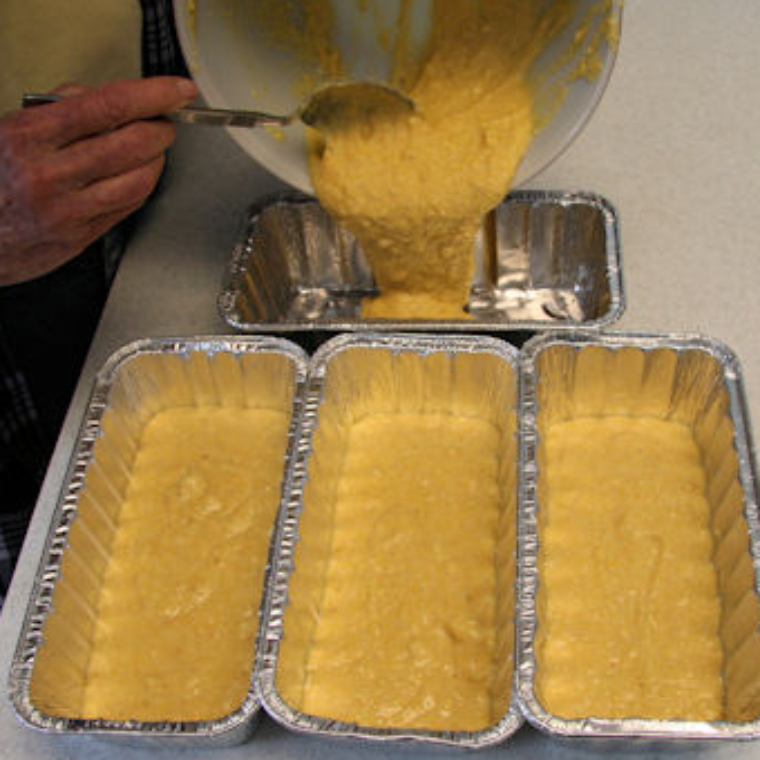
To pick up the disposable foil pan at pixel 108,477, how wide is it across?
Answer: 10.0 cm
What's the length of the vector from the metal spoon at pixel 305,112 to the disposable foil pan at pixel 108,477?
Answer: 19.2 cm
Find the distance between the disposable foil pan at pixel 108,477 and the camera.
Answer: 50.6 cm
